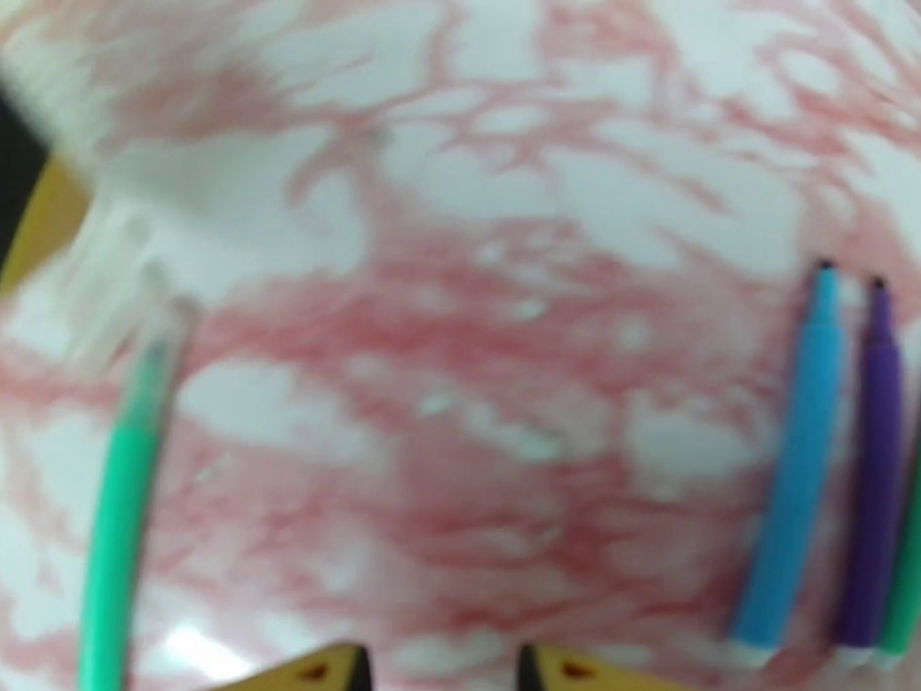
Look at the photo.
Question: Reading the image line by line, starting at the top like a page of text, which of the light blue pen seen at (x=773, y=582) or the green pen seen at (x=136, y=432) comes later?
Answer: the light blue pen

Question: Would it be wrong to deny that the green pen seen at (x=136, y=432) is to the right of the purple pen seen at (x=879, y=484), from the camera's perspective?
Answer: no

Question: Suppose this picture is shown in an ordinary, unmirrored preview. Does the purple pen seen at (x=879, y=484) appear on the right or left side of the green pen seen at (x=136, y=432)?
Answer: right

